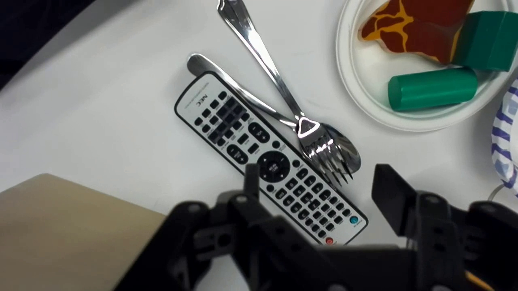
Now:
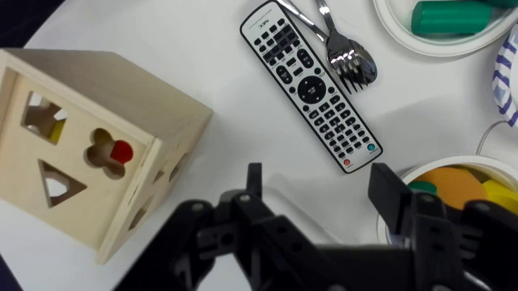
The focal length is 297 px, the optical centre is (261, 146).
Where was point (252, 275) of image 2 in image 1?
on the gripper
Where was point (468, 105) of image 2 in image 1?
[465, 173]
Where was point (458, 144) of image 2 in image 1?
hidden
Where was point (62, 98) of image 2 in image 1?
out of view
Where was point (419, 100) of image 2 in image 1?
[411, 176]
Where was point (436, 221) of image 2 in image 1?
on the gripper
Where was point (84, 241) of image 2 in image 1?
out of view
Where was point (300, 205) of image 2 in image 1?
out of view
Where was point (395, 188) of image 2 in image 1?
on the gripper
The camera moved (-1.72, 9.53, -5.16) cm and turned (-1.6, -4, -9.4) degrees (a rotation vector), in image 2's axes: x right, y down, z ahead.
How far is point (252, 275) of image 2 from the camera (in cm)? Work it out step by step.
In image 1: it moves with the camera, so can't triangulate
Depth ≈ 10.7 cm
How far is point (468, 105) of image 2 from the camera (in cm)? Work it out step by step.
In image 1: (465, 173)
Lens distortion: small
With the camera's turn undone = (465, 173) rotated by (1.6, 4, 9.4) degrees = (489, 202)
Parallax in y = 202 − 105 = 97 px
Pixels from centre = 202 − 146 = 56 px
Depth = (focal length × move down − pixels from centre × move ahead) ÷ parallax = (297 × 9.53 − 56 × (-5.16)) ÷ 97 = (2830.41 − (-288.96)) ÷ 97 = 3119.37 ÷ 97 = 32.2 cm
